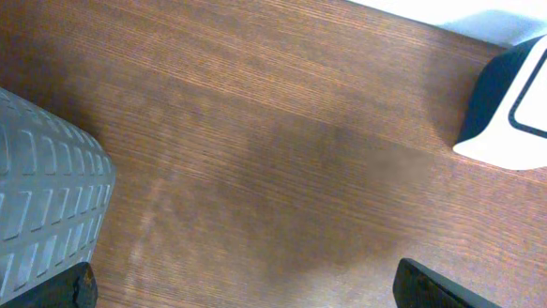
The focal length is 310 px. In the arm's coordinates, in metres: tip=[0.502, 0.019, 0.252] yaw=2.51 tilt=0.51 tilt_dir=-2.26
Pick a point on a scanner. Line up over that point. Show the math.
Scanner: pixel (510, 103)
Going straight down, the gripper lands at: (238, 209)
Error right in the image ≈ 0.266 m
Error up in the image ≈ 0.111 m
Image right, in the arm's axes = (cos(yaw), sin(yaw)) = (cos(2.51), sin(2.51)) = (-0.807, 0.590)
Image up, in the arm's axes = (-sin(yaw), cos(yaw)) = (-0.590, -0.807)
Move = error right × image right + error up × image up = 0.266 × (-0.807, 0.590) + 0.111 × (-0.590, -0.807) = (-0.280, 0.067) m
New position = tip + move = (0.502, 0.019) + (-0.280, 0.067) = (0.222, 0.086) m
Length of the move = √((-0.280)² + 0.067²) = 0.288 m
Lined up already (within 0.02 m)? 0.288 ≥ 0.02, so no
